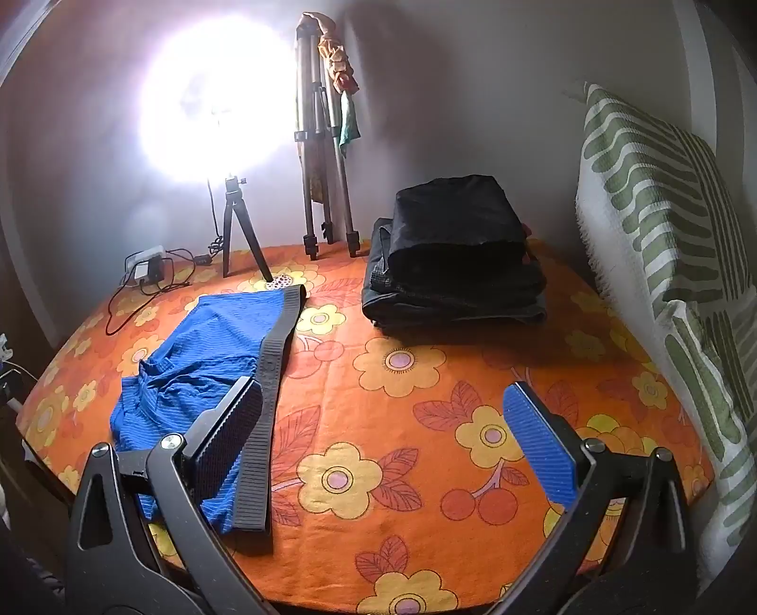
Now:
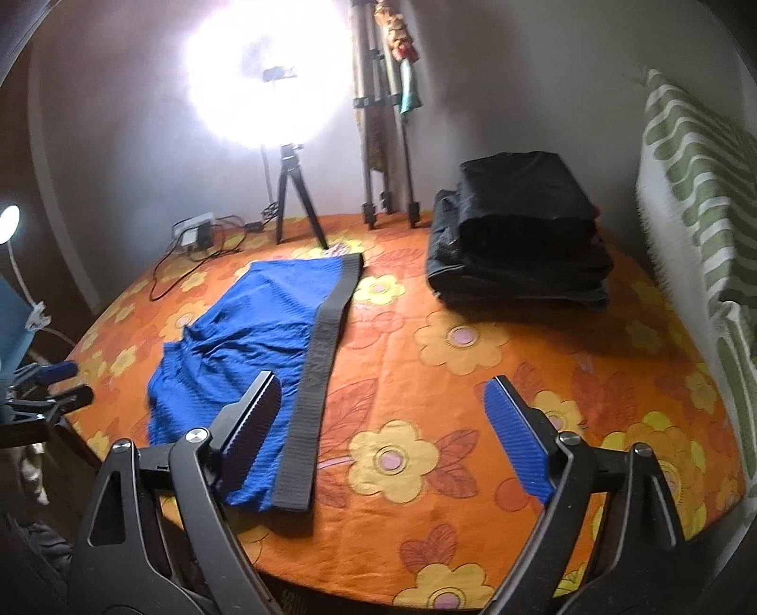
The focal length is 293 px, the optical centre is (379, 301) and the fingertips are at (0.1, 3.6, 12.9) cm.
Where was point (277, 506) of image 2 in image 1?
[238, 527]
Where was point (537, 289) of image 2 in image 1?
[473, 310]
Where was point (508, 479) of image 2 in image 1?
[450, 491]
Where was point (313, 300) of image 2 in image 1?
[258, 333]
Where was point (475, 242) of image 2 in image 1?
[407, 271]
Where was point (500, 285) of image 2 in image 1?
[434, 309]
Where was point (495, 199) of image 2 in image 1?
[426, 228]
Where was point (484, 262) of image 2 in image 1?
[417, 289]
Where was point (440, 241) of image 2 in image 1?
[374, 271]
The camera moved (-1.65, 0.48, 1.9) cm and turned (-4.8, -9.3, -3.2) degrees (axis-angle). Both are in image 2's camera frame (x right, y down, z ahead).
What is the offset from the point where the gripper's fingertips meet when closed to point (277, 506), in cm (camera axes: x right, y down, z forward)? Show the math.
Same point in image 1: (238, 527)
Lens distortion: too large to triangulate
Depth ≈ 17.1 cm
Right of the camera ≈ -7.7 cm
Down from the camera ≈ 15.5 cm
From the fingertips = (right, down, depth) − fingertips = (-7.7, 15.5, 17.1) − (0.1, 3.6, 12.9) = (-7.8, 11.9, 4.2) cm
Between the fingers? no
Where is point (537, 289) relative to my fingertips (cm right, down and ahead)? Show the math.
Same point in image 1: (473, 310)
Lens distortion: too large to triangulate
Depth ≈ 29.8 cm
Right of the camera ≈ 18.0 cm
Down from the camera ≈ -1.4 cm
From the fingertips = (right, down, depth) − fingertips = (18.0, -1.4, 29.8) − (0.1, 3.6, 12.9) = (17.9, -5.0, 16.9) cm
Between the fingers? no
